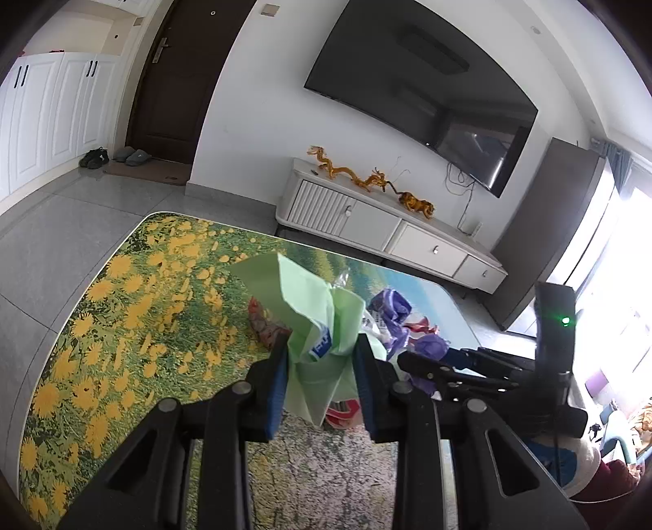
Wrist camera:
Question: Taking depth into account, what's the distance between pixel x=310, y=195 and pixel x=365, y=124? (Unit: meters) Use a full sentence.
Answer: The distance from pixel x=310, y=195 to pixel x=365, y=124 is 0.565 meters.

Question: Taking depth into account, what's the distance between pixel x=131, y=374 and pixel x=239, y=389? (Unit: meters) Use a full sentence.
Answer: The distance from pixel x=131, y=374 to pixel x=239, y=389 is 0.150 meters.

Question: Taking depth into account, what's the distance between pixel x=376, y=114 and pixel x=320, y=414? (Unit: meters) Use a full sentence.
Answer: The distance from pixel x=376, y=114 to pixel x=320, y=414 is 1.455 meters.

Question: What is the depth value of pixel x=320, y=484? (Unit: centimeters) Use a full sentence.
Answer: Pixel x=320, y=484 lies at roughly 13.8 centimeters from the camera.

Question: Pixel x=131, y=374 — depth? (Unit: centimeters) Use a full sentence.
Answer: Seen from the camera, pixel x=131, y=374 lies at a depth of 14.4 centimeters.

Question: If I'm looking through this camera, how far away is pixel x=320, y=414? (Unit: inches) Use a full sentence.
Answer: From where the picture was taken, pixel x=320, y=414 is about 4.6 inches away.

